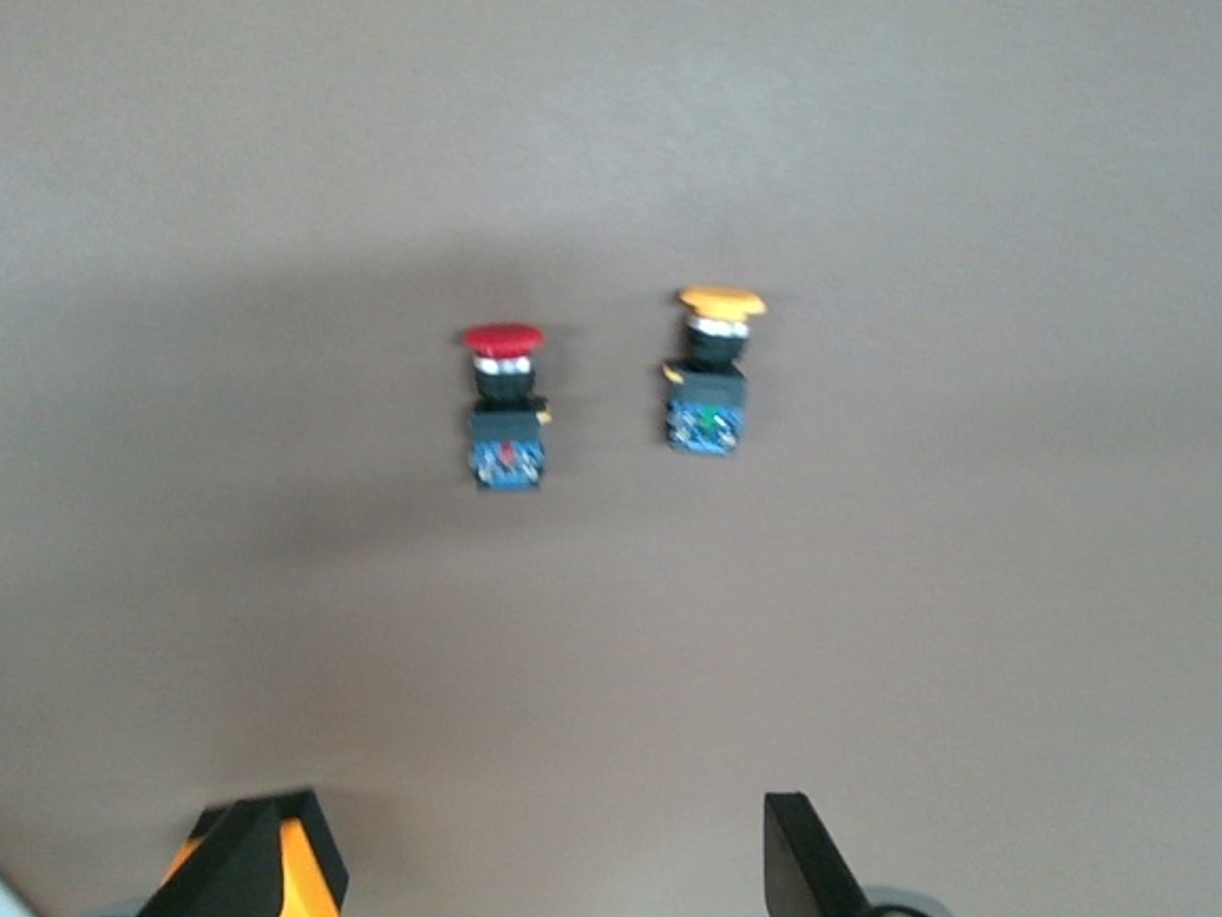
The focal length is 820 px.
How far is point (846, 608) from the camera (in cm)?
47.0
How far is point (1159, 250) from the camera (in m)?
0.407
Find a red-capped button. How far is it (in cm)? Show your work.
Location: (509, 339)
Edges: (464, 340), (543, 340)
Span in pixels = 543 − 464 = 79 px
Actual span ≈ 3.7 cm
Depth = focal length × actual span / span in pixels = 820 × 3.7 / 79 = 38.4 cm
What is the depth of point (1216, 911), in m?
0.566
